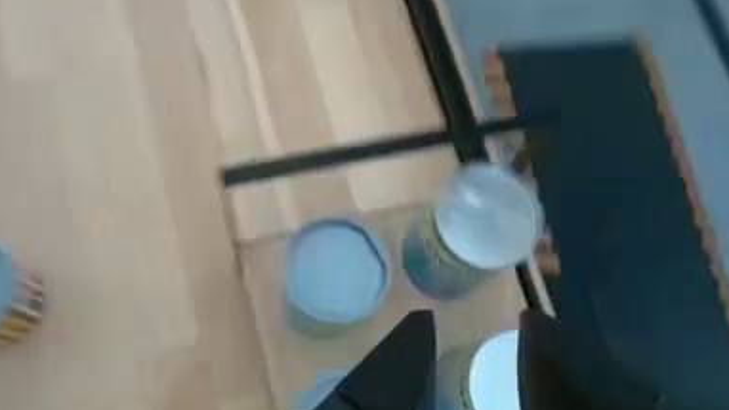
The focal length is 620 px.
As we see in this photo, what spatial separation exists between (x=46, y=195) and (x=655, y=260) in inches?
54.62

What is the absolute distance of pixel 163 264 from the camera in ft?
1.568

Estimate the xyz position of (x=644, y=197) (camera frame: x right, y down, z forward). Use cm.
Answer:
(71.2, -2.0, 152.3)

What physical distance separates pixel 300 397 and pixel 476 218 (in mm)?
170

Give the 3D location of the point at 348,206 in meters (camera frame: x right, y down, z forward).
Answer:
(-0.012, 0.002, 0.512)

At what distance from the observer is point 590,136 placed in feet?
5.113

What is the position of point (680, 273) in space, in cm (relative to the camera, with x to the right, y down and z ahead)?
(78.6, 17.0, 147.1)

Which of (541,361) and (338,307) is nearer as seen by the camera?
(541,361)

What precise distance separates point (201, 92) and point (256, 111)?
4.8cm

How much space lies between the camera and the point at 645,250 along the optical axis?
1.476m

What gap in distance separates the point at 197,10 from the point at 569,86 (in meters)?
1.253

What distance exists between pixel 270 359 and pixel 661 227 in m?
1.352

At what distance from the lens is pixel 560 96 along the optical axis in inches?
62.31

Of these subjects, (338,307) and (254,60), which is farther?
(254,60)

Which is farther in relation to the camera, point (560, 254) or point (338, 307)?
point (560, 254)

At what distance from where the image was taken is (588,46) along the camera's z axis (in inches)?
64.82

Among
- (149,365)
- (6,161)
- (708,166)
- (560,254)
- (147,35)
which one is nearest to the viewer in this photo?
(149,365)

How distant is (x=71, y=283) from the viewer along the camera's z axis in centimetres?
46.4

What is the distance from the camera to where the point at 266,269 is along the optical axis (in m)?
0.443

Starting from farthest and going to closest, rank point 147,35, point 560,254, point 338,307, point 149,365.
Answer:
point 560,254 → point 147,35 → point 149,365 → point 338,307

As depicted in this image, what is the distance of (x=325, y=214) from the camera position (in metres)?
0.508

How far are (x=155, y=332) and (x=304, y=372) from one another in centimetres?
12.0

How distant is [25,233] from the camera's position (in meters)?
0.471
